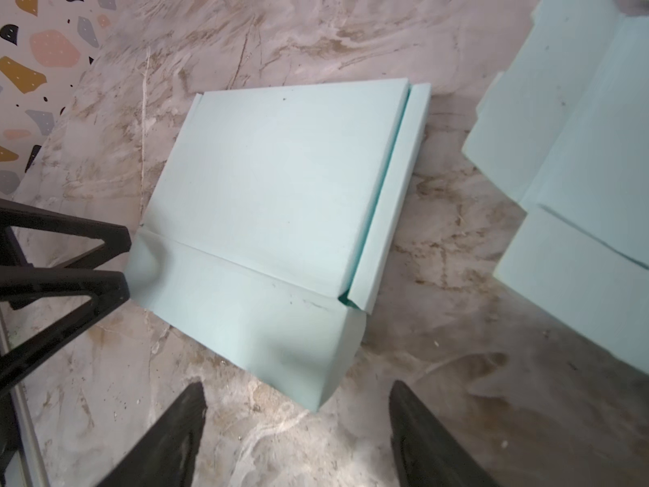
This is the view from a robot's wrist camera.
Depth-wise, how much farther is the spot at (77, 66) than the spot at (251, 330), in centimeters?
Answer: 31.3cm
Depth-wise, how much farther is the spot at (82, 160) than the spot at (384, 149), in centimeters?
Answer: 19.7cm
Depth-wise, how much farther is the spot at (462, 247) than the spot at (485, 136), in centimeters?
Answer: 2.1cm
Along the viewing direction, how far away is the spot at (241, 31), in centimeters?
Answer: 26.3cm
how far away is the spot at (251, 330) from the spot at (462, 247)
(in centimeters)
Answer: 10.8cm
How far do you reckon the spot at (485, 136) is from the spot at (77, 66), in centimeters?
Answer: 63.8cm
